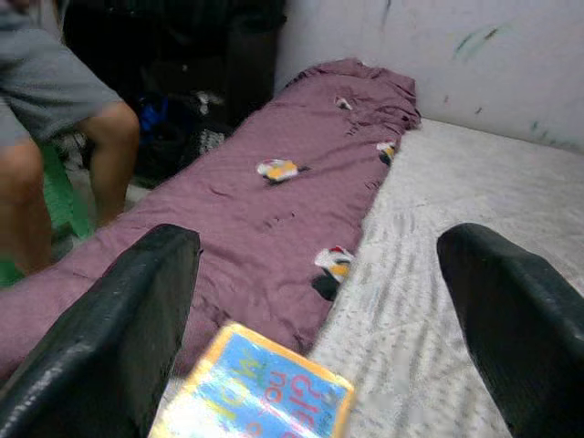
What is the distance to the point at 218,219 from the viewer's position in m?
0.698

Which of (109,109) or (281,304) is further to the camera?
(109,109)

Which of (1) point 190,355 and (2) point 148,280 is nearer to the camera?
(2) point 148,280

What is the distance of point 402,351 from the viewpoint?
20.52 inches

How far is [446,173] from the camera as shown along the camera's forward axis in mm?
1001

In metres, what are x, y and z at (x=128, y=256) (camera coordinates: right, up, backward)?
(-0.033, -0.009, -0.074)

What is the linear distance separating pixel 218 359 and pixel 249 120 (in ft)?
2.623

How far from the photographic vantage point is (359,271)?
2.134ft

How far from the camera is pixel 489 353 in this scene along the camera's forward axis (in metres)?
0.080

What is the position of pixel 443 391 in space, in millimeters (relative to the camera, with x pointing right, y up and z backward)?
(192, -229, -476)

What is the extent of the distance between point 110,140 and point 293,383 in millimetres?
801

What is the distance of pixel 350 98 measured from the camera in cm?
123.3

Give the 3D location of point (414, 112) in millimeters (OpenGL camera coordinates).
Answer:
(400, 334, -1225)

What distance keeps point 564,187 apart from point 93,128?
4.095 feet

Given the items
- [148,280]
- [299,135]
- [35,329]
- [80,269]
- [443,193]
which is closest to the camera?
[148,280]

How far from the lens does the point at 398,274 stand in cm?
65.3

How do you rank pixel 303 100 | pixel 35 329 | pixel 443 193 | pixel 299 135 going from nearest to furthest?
pixel 35 329, pixel 443 193, pixel 299 135, pixel 303 100

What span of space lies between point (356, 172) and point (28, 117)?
31.92 inches

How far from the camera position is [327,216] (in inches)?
29.02

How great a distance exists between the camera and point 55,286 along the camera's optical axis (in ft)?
1.714

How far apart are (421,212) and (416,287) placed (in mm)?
249

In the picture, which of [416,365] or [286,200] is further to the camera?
[286,200]

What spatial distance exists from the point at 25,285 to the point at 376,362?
50.9cm
